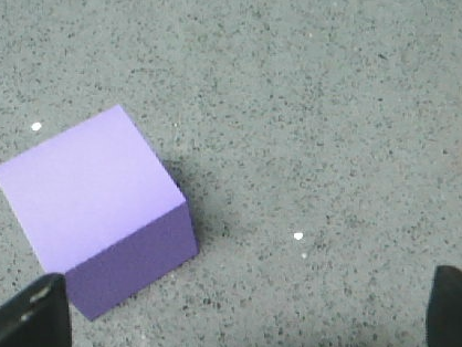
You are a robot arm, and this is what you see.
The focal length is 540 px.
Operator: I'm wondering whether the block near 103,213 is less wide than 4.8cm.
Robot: nope
